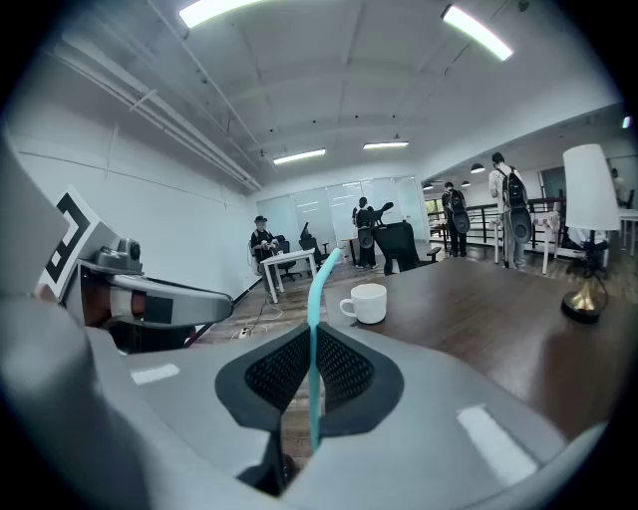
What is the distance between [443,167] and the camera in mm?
3034

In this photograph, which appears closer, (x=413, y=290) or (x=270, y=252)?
(x=413, y=290)

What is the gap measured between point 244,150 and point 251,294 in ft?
11.87

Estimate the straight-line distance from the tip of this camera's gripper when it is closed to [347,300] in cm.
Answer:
33.7

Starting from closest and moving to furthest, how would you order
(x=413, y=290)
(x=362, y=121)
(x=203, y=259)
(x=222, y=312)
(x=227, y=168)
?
1. (x=222, y=312)
2. (x=413, y=290)
3. (x=203, y=259)
4. (x=227, y=168)
5. (x=362, y=121)

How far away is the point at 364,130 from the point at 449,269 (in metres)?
4.33

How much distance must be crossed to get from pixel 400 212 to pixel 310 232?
9.353 feet

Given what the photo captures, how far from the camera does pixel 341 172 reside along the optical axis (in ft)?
13.67

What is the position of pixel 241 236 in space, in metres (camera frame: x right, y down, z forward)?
(-1.935, -0.372, 3.584)

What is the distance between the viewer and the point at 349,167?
13.560ft

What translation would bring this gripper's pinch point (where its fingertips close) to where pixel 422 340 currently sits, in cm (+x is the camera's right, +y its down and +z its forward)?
(24.2, 14.8, 16.3)

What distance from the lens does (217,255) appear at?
2573 millimetres

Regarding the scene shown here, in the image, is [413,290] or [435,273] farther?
[435,273]

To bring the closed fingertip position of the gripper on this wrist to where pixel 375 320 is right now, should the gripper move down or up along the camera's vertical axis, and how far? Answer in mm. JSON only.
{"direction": "down", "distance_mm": 138}

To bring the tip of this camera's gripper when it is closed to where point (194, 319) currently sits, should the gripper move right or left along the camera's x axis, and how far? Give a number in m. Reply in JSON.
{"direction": "left", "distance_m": 0.088}

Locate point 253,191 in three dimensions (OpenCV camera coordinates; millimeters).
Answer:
(-1988, -1845, 4288)

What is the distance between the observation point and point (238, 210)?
3.62 meters

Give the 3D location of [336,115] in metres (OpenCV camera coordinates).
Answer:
(0.440, -3.229, 2.834)

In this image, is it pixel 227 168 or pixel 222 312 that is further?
pixel 227 168

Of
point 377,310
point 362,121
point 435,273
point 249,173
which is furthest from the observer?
point 249,173

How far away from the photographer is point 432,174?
3.53 metres

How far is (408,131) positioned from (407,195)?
1940mm

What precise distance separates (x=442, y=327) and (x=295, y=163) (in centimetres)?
486.8

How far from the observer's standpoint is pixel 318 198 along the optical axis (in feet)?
14.06

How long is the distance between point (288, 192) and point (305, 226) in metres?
2.03

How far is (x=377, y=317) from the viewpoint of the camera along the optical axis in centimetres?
37.7

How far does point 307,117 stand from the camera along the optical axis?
2.81 m
